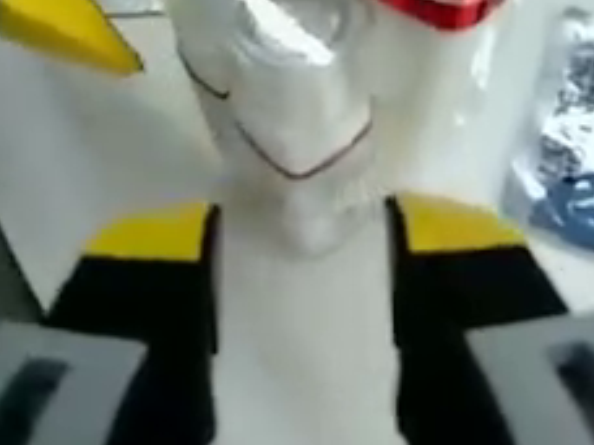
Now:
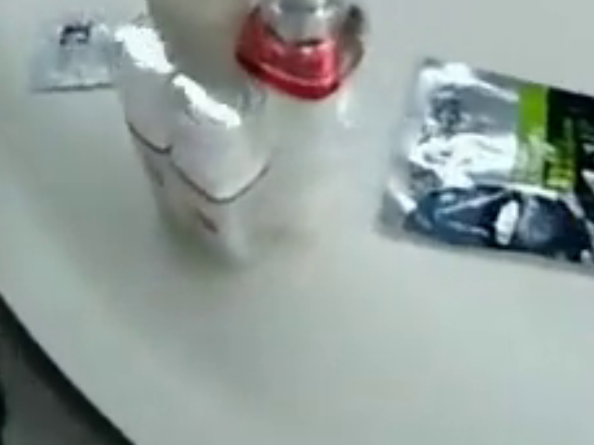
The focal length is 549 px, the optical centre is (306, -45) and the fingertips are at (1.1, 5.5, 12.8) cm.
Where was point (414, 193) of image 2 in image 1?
[544, 178]
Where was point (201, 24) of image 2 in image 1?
out of view
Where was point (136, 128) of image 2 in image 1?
[190, 63]
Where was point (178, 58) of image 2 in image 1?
out of view
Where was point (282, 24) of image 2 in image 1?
out of view
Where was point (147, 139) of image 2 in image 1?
[203, 79]
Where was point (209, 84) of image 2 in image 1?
out of view
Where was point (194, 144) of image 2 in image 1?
[259, 88]
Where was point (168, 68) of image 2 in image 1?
out of view
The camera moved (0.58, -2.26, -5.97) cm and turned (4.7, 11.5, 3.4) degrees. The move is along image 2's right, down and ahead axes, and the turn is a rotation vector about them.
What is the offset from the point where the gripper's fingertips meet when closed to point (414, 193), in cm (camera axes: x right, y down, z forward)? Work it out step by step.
In image 1: (544, 178)
Lens distortion: too large to triangulate
Depth ≈ 25.4 cm
Right of the camera ≈ 5.4 cm
Down from the camera ≈ 12.0 cm
Offset = (right, down, depth) - fingertips = (5.4, 12.0, 25.4) - (1.1, 5.5, 12.8) = (4.3, 6.5, 12.6) cm
Would the fingertips close on that exact spot? no
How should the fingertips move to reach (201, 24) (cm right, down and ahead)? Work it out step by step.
In image 1: out of view, so can't triangulate
Depth ≈ 18.8 cm
Right of the camera = (x - centre x) · depth / focal length = (201 - 306) · 18.8 / 549 = -3.6 cm
Down from the camera = (y - centre y) · depth / focal length = (24 - (-45)) · 18.8 / 549 = 2.4 cm
Offset = (right, down, depth) - fingertips = (-3.6, 2.4, 18.8) - (1.1, 5.5, 12.8) = (-4.7, -3.1, 6.0) cm
Would the fingertips close on that exact spot? no
